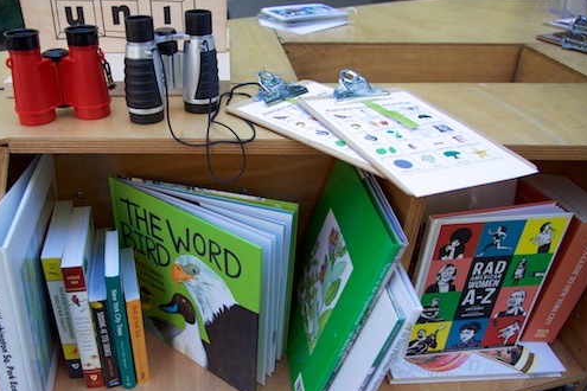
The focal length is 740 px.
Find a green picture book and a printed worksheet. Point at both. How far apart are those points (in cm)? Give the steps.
Green picture book: at (339, 279), depth ≈ 87.1 cm
Printed worksheet: at (416, 143), depth ≈ 77.1 cm
Gap in the image plane ≈ 16.2 cm
Depth gap = 87.1 - 77.1 = 10.0 cm
Total distance = sqrt(gap in the image plane^2 + depth gap^2) = sqrt(16.2^2 + 10.0^2) = 19.0 cm
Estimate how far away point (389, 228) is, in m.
0.786
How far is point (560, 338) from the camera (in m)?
1.010
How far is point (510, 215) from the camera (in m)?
0.867
